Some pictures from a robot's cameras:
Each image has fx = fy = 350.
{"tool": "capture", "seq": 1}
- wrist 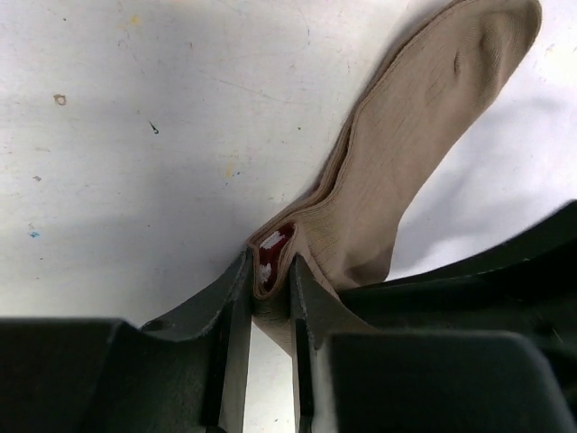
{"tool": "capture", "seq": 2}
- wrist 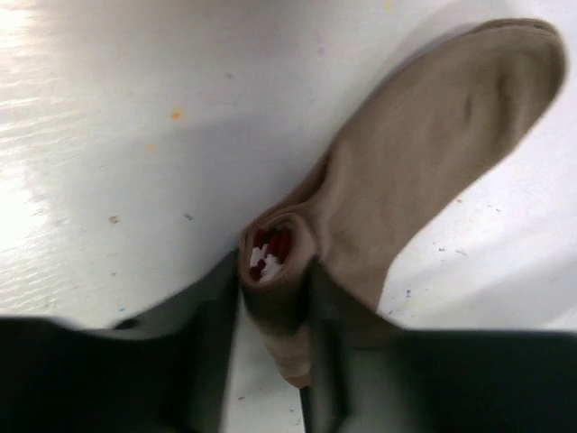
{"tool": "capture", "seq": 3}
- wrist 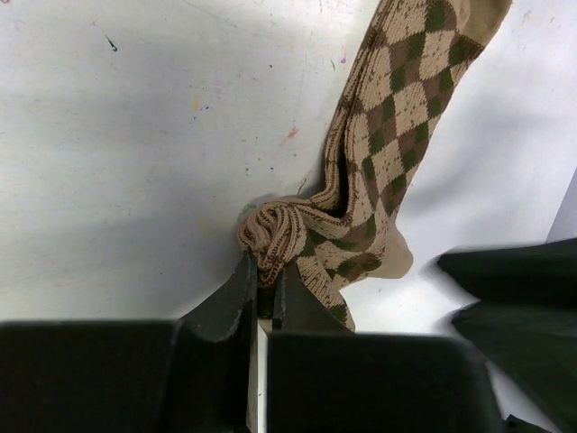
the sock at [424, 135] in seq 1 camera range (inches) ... 7.6
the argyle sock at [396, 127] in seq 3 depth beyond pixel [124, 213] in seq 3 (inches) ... 2.5
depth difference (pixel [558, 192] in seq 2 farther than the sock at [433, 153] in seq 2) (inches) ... 2.8
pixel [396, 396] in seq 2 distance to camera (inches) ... 1.3
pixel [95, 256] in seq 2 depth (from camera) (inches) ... 5.1
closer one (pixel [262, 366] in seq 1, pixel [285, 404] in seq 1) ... pixel [262, 366] in seq 1
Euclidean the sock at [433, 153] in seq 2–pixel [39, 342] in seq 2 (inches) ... 6.7
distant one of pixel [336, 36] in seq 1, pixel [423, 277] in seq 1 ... pixel [423, 277] in seq 1
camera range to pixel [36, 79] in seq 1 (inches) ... 3.5
